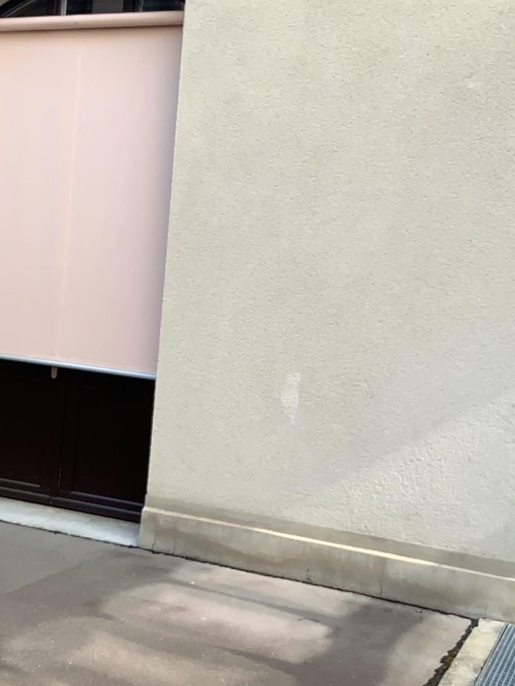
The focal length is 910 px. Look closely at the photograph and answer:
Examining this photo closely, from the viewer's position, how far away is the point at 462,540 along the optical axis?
14.7ft

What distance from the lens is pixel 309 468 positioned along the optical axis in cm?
482

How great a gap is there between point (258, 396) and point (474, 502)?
1.27m

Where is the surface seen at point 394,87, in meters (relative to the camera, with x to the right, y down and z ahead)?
(0.70, -1.30, 4.65)

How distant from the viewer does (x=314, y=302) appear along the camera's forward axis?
4.82m

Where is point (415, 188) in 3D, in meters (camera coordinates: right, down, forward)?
(0.80, -0.78, 4.61)

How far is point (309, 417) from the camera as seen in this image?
4821mm

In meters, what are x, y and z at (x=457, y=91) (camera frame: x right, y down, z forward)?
(0.99, -1.25, 4.53)

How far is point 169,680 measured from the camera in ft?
11.1

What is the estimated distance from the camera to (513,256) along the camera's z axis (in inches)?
174

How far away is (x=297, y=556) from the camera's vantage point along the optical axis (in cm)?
482

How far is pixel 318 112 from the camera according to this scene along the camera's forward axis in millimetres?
4816

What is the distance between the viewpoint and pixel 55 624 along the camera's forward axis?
3855mm
